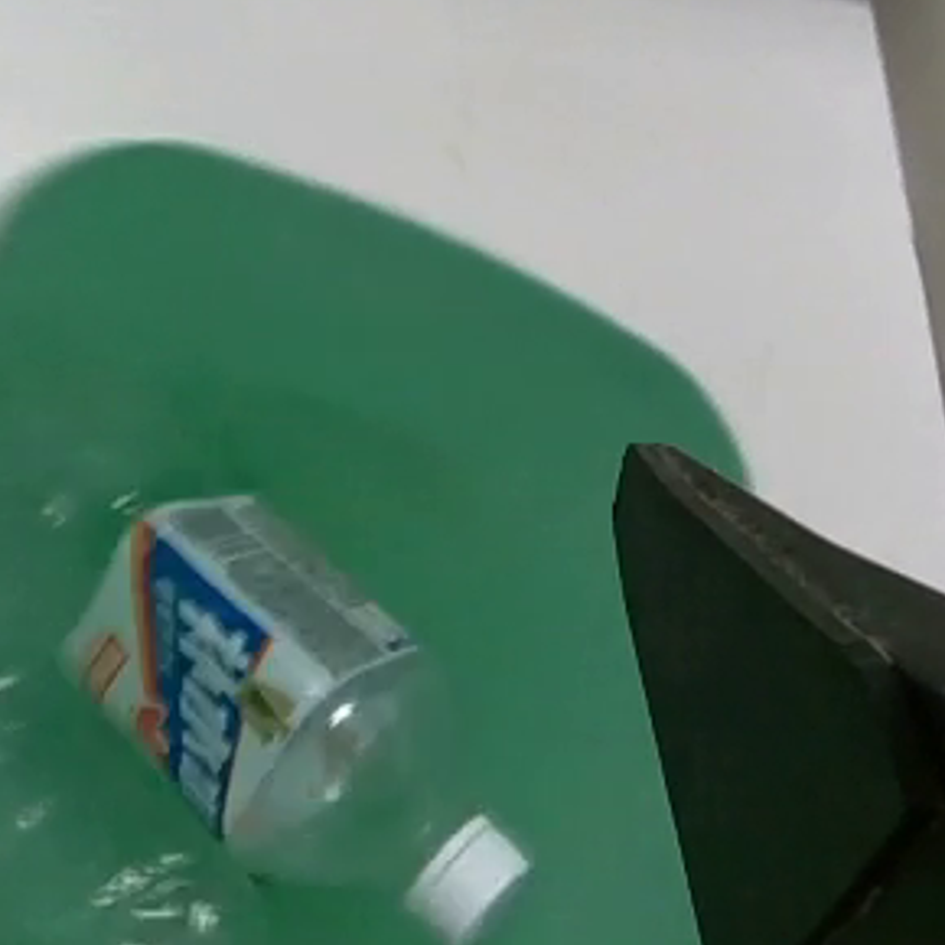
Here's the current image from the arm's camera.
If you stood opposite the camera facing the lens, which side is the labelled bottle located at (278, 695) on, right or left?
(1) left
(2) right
(2)
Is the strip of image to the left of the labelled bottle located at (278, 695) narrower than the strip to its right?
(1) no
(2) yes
(2)
